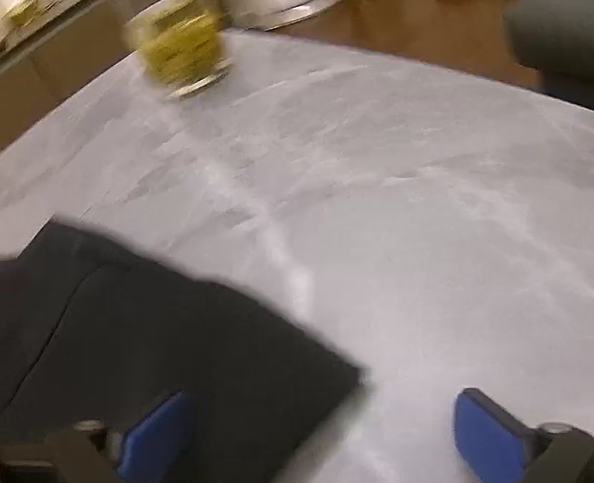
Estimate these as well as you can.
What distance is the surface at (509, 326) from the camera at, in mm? The camera is 167 millimeters from the surface at (509, 326).
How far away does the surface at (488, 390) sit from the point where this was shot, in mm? About 154 millimeters.
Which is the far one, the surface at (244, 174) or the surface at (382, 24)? Probably the surface at (382, 24).
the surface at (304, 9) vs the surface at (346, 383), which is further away Farther: the surface at (304, 9)
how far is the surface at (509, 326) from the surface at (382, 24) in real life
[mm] Somewhere around 1505 millimeters.
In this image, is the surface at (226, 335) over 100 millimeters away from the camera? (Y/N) Y
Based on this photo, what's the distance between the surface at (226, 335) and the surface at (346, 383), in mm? That's roughly 51 millimeters.
